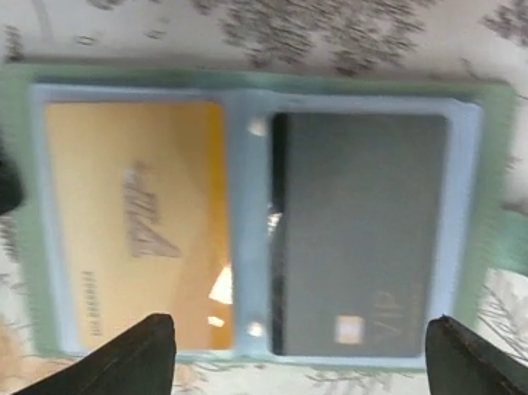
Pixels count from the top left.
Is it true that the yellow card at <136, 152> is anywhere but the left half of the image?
no

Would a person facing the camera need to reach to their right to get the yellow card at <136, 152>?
yes

